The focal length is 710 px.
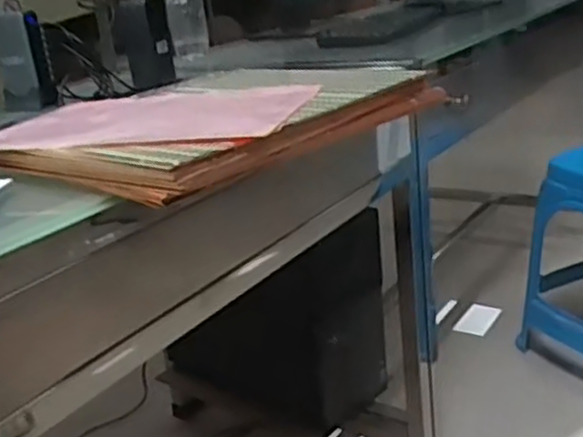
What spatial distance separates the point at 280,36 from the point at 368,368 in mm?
723

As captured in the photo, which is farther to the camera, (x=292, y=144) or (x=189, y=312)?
(x=189, y=312)

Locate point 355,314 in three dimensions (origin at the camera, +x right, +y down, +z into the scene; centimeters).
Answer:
(10.9, 16.3, 120.4)

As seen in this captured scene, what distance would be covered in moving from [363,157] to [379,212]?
0.300 metres

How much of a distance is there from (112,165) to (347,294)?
0.702 meters

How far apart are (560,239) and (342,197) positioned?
53.88 inches

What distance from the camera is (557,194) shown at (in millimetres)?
1425

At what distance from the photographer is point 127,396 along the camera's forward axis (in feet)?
4.535

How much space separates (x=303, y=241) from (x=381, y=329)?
46.0 cm

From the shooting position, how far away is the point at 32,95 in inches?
38.56

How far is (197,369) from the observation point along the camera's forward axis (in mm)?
1384

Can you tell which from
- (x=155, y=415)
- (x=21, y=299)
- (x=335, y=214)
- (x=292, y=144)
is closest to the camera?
(x=21, y=299)

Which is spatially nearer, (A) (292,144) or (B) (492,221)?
(A) (292,144)

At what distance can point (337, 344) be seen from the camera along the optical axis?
119.8cm

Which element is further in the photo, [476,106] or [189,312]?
[476,106]

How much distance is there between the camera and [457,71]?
1.096 m

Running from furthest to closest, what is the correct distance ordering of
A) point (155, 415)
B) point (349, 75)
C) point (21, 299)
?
1. point (155, 415)
2. point (349, 75)
3. point (21, 299)

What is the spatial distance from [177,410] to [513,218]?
1069 mm

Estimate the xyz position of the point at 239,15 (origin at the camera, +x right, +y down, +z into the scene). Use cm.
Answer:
(-10.8, -41.8, 144.7)

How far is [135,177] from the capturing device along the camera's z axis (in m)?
0.528

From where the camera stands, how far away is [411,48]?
3.728ft

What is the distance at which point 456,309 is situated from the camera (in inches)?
75.20

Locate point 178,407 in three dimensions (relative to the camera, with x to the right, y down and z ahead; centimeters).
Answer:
(-23.9, 39.9, 148.4)
